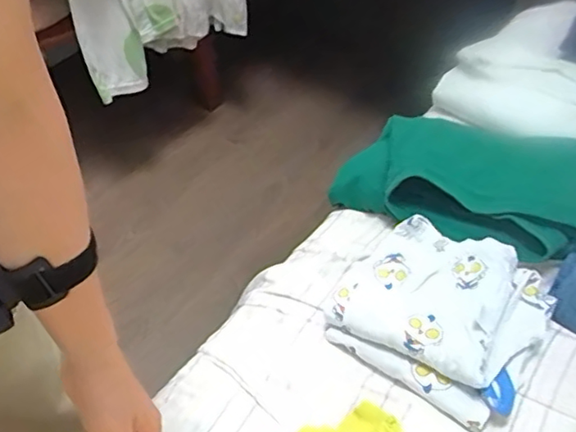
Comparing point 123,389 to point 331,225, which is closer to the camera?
point 123,389

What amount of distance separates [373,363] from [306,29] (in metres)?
1.317

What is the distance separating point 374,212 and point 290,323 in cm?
17.9

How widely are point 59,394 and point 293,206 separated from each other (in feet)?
2.836

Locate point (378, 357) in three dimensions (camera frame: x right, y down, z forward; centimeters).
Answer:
(8.3, 13.1, 55.2)

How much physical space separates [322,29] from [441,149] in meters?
1.049

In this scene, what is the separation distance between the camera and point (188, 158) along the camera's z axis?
155.9 centimetres

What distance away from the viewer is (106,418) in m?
0.431

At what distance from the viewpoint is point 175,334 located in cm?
117.2

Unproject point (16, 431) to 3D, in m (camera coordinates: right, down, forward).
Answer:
(-0.329, 0.262, 0.679)

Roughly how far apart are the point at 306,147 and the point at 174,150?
0.365 meters

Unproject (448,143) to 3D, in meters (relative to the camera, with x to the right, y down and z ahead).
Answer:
(0.183, -0.084, 0.697)

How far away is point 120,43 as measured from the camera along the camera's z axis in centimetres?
115.2

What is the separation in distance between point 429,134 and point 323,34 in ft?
3.326

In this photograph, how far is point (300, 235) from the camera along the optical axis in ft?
4.370

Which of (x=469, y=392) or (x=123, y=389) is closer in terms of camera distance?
(x=123, y=389)

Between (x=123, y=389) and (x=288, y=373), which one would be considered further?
(x=288, y=373)

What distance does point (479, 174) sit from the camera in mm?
679

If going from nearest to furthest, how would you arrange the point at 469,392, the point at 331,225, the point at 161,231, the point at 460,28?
1. the point at 469,392
2. the point at 331,225
3. the point at 460,28
4. the point at 161,231

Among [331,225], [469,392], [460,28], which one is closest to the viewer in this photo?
[469,392]

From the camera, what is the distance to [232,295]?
1221mm

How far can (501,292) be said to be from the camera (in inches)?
22.03

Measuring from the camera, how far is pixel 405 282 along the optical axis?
0.567 meters
